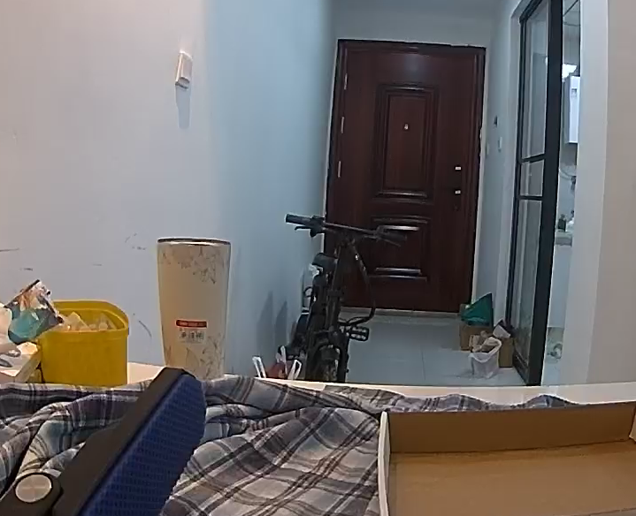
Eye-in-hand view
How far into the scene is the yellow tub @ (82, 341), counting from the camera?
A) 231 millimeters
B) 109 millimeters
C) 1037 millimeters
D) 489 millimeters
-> D)
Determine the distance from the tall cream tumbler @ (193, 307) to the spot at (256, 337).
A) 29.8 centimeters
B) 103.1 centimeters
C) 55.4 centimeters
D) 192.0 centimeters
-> D)
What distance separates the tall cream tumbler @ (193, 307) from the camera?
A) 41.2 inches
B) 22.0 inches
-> B)
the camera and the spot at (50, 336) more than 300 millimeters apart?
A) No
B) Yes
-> B)
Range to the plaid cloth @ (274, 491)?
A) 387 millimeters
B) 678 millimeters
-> A)
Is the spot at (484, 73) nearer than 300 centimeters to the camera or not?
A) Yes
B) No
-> B)
